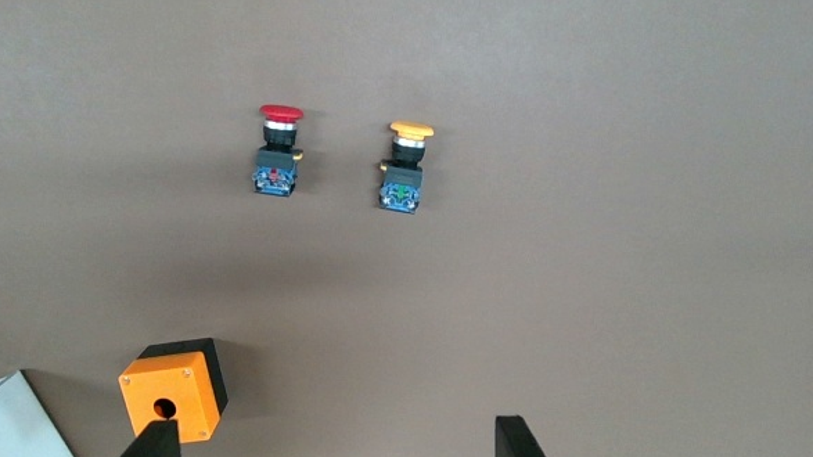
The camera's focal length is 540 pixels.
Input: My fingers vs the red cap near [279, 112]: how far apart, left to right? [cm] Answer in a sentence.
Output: To line the gripper up with the red cap near [279, 112], it needs to move 6.7 cm to the left.
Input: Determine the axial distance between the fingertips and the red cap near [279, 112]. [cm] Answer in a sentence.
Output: For the fingertips to be even with the red cap near [279, 112], the arm must advance 31.6 cm.
